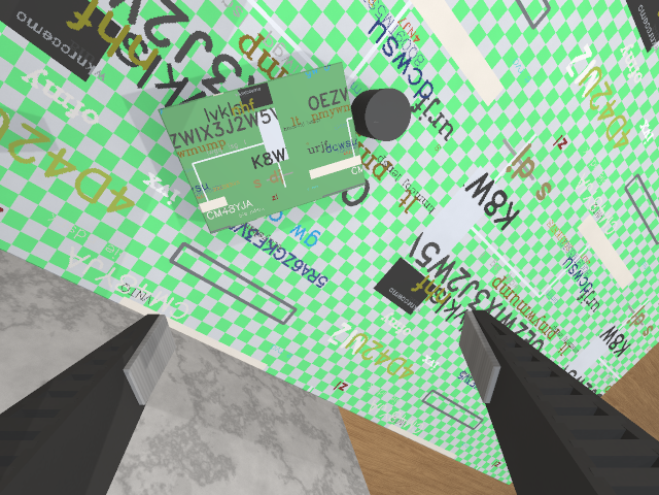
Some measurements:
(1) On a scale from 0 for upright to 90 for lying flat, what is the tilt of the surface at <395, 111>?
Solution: 90 degrees.
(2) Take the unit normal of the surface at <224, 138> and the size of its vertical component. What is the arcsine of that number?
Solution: 90 degrees.
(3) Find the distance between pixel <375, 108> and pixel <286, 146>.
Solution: 6.7 cm.
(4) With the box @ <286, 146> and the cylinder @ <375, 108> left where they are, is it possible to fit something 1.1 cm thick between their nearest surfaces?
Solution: No.
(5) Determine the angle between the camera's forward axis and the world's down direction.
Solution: 27 degrees.
